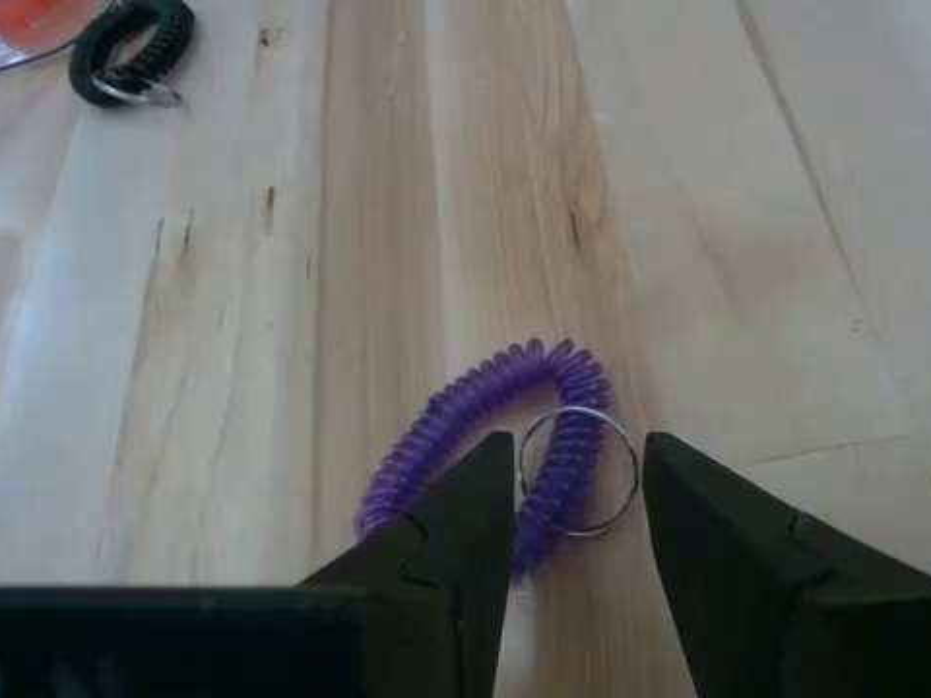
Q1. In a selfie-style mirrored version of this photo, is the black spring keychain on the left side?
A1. no

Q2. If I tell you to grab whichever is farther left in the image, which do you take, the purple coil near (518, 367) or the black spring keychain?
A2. the black spring keychain

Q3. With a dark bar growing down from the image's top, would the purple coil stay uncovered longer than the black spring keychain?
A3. yes

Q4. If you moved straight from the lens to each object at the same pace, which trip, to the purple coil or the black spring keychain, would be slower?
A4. the black spring keychain

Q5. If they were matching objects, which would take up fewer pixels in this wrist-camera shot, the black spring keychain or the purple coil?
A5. the black spring keychain

